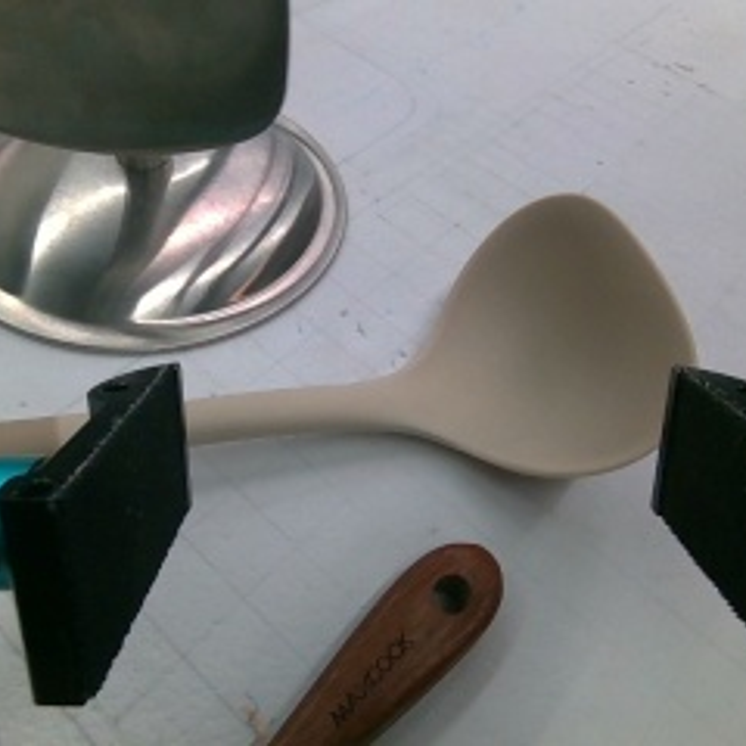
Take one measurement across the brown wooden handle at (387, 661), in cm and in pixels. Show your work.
True span ≈ 2.1 cm
Edges: (355, 629), (421, 695)
Span in the image = √((421 − 355)² + (695 − 629)²) = 93 px
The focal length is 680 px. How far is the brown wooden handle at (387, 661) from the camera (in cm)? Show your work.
Distance from the camera = focal length × true span / span in the image = 680 × 2.1 / 93 = 15.4 cm
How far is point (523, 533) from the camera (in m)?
0.19
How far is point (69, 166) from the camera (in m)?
0.25
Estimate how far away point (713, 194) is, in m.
0.30
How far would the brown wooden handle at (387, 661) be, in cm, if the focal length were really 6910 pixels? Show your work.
Distance from the camera = focal length × true span / span in the image = 6910 × 2.1 / 93 = 156.0 cm
